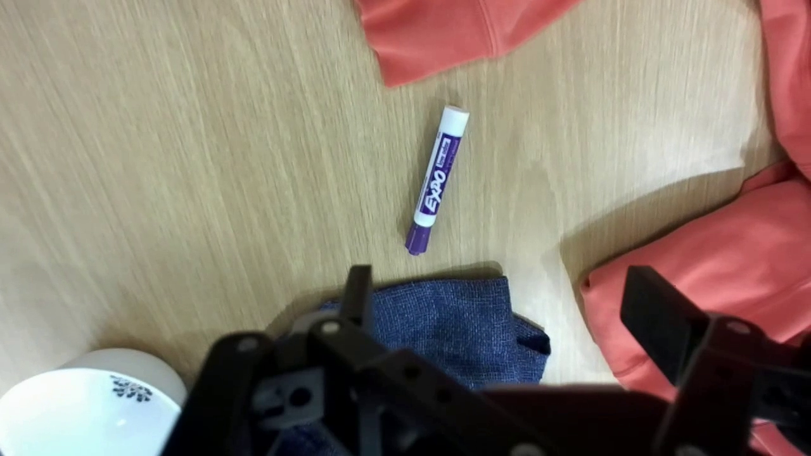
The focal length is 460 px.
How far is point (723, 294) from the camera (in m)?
0.381
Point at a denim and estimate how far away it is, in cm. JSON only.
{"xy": [447, 322], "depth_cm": 41.1}
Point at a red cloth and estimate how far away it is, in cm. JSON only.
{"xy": [437, 38], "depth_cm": 30.2}
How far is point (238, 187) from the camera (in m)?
0.348
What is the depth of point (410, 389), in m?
0.086
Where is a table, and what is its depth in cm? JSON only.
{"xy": [209, 159], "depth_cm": 33.7}
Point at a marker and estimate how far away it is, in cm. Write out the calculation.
Location: (435, 182)
Edge pixels: (415, 255), (457, 107)
Span in pixels = sqrt((457 - 415)^2 + (255 - 107)^2) = 154 px
Actual span ≈ 11.7 cm
Depth = focal length * actual span / span in pixels = 460 * 11.7 / 154 = 34.9 cm
